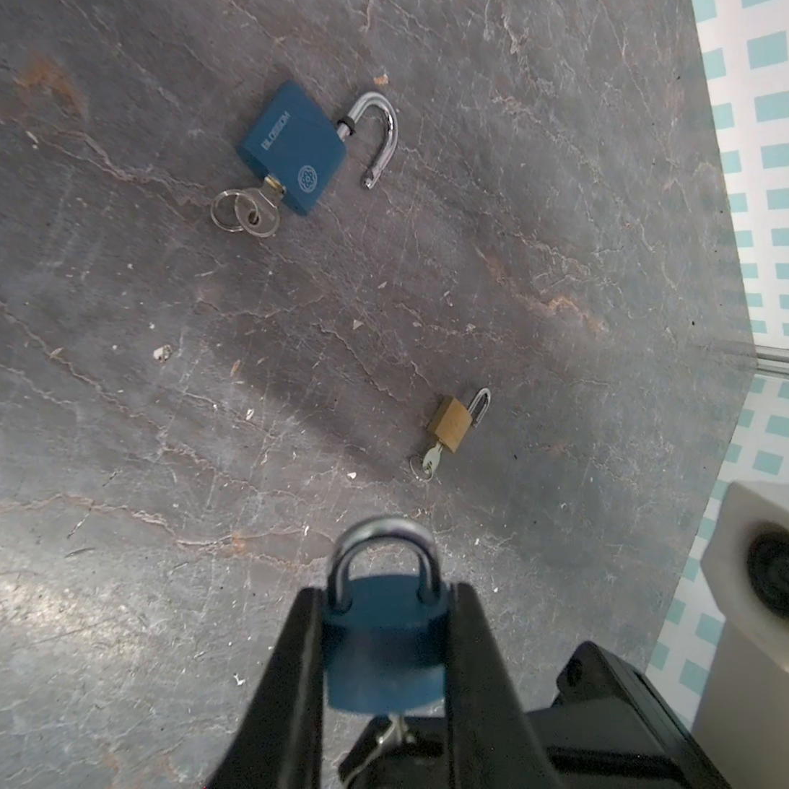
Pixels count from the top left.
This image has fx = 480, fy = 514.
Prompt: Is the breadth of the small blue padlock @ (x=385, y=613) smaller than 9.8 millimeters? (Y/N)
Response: N

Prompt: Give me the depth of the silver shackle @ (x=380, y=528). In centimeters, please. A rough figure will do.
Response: 9 centimeters

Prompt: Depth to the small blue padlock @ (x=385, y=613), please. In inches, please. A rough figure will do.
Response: 3 inches

